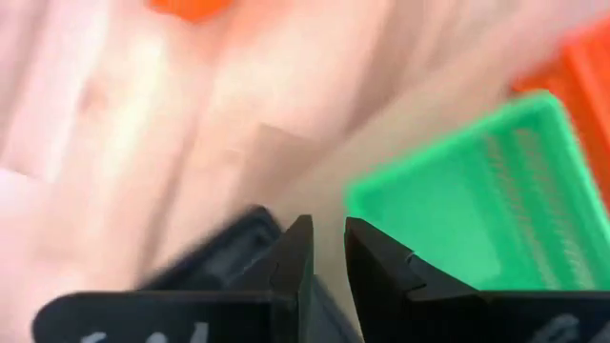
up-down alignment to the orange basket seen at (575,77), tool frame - Up 4 centimeters.
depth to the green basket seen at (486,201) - 21 centimeters.
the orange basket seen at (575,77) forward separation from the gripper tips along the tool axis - 9 centimeters.
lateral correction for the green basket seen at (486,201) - Right.
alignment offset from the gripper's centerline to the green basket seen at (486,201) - Right 12 centimeters; down 4 centimeters.
